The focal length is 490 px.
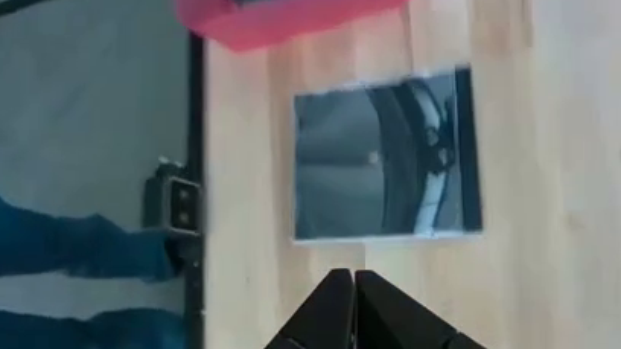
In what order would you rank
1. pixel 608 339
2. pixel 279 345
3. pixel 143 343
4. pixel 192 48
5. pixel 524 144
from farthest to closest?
pixel 143 343, pixel 192 48, pixel 524 144, pixel 608 339, pixel 279 345

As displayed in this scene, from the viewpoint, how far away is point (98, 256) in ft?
3.856

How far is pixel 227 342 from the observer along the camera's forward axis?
396mm

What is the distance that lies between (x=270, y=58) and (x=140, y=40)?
4.454 feet

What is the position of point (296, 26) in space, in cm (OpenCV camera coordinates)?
(-1.2, -12.1, 41.7)

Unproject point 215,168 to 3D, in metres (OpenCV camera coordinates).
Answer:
(-0.083, -0.005, 0.437)

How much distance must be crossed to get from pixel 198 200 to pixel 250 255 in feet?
0.212

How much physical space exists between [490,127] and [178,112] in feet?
4.205

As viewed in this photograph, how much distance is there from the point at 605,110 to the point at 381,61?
6.45 inches

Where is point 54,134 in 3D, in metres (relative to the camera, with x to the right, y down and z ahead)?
(-0.877, -0.133, 1.703)

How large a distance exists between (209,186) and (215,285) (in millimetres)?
86

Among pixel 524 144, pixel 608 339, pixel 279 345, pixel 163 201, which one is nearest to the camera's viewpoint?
pixel 279 345

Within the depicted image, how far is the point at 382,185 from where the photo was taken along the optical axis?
1.239ft

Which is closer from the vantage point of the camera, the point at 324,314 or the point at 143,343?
the point at 324,314

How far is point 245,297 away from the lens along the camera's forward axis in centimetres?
39.9

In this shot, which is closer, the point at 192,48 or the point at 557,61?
the point at 557,61

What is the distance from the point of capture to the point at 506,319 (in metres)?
0.325

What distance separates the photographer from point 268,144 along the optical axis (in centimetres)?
42.3

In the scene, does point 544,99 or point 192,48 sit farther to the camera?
point 192,48

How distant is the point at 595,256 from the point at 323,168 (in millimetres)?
202

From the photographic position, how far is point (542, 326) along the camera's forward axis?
31.6 centimetres

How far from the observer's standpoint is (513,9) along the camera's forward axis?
0.371 meters

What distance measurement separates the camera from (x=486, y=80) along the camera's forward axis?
0.367 meters
